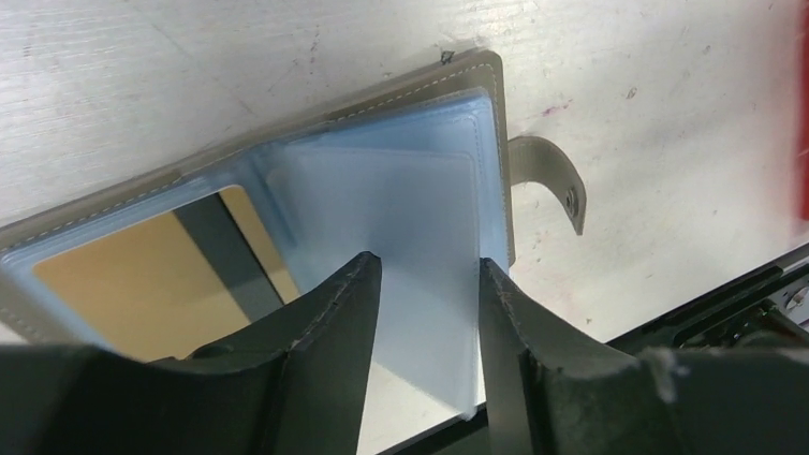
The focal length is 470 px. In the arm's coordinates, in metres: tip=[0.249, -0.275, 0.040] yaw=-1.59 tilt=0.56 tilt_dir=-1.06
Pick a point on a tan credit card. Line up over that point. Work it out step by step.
Tan credit card: pixel (138, 281)
Spot straight below the gripper: (425, 264)
Error right in the image ≈ -0.079 m
Error up in the image ≈ 0.007 m (measured in the arm's xy plane; from this camera angle, the point appears below the landing spot)
Image right, in the arm's axes = (cos(yaw), sin(yaw)) = (cos(-1.59), sin(-1.59)) = (-0.019, -1.000)
Image up, in the arm's axes = (-sin(yaw), cos(yaw)) = (1.000, -0.019)
Move = error right * image right + error up * image up = -0.079 * (-0.019, -1.000) + 0.007 * (1.000, -0.019) = (0.009, 0.079) m
Goal = tip + move = (0.249, -0.275) + (0.009, 0.079) = (0.258, -0.196) m
Distance to move = sqrt(0.009^2 + 0.079^2) = 0.080 m
Lined up before the move (within 0.02 m)? 0.080 >= 0.02, so no
